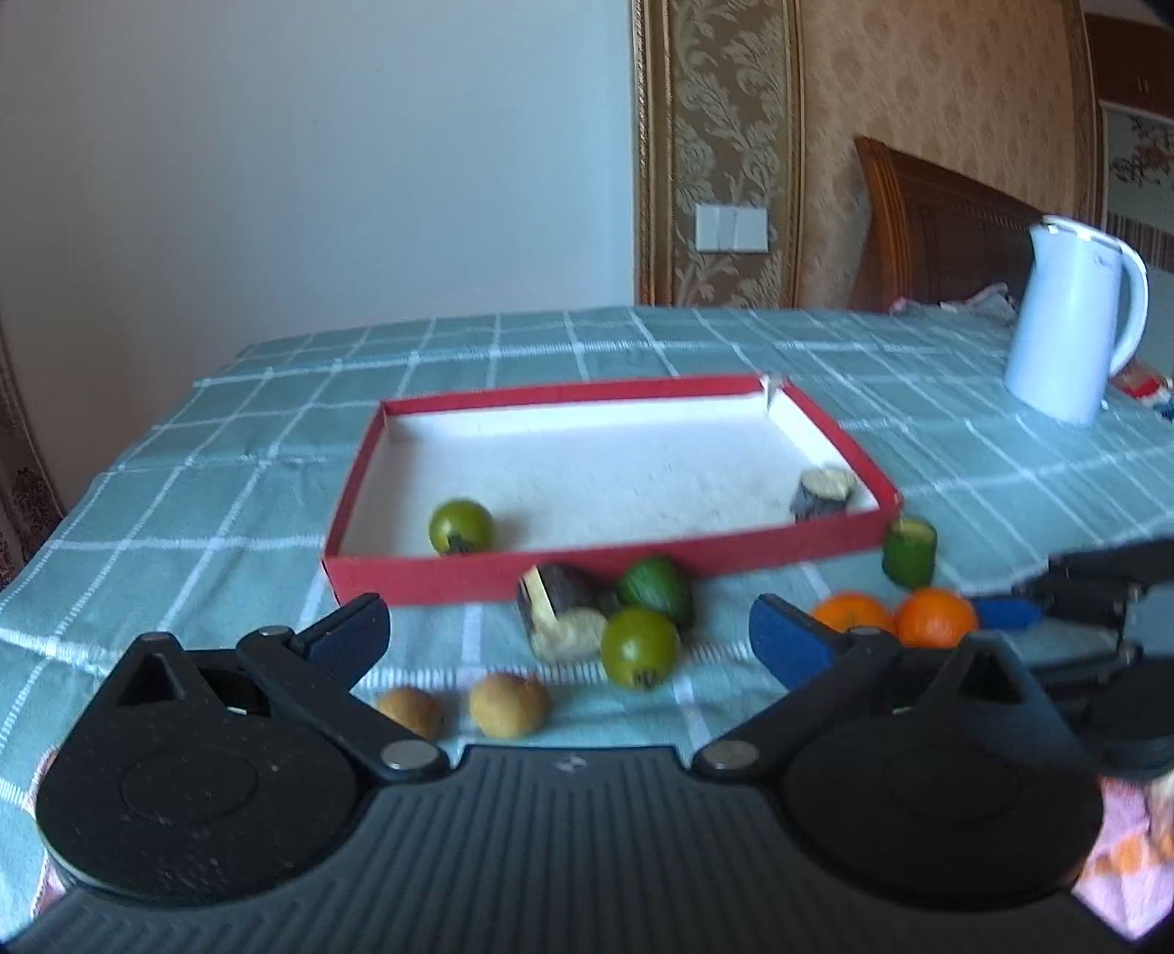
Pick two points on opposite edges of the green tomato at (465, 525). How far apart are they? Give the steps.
Actual size ≈ 3.3 cm
Edges: (429, 528), (492, 523)
Size in the image = √((492 - 429)² + (528 - 523)²) = 63 px
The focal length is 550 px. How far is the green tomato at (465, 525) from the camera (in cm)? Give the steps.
Distance = focal length × actual size / size in the image = 550 × 3.3 / 63 = 28.8 cm
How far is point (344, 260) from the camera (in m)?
0.825
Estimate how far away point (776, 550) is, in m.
0.271
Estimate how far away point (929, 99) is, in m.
1.051
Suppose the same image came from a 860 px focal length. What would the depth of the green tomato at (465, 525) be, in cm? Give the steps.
Distance = focal length × actual size / size in the image = 860 × 3.3 / 63 = 45.0 cm
